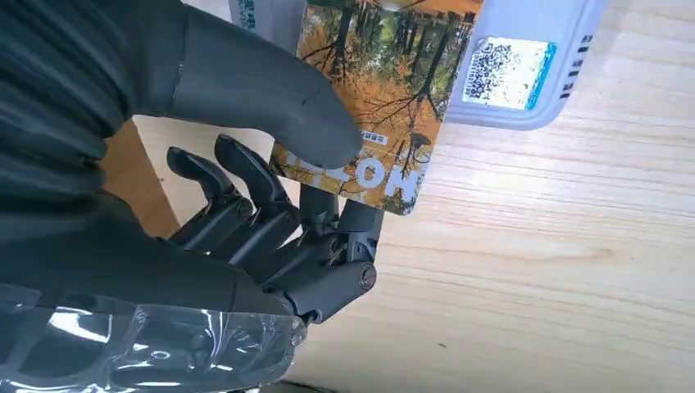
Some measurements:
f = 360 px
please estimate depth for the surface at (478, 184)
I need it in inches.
7.7 in
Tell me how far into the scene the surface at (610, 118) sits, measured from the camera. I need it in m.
0.165 m
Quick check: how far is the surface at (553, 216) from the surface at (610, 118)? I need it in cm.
5.9 cm
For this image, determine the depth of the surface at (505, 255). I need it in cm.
21.9 cm
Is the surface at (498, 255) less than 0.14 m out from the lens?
no
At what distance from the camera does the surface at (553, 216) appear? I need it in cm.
19.8 cm
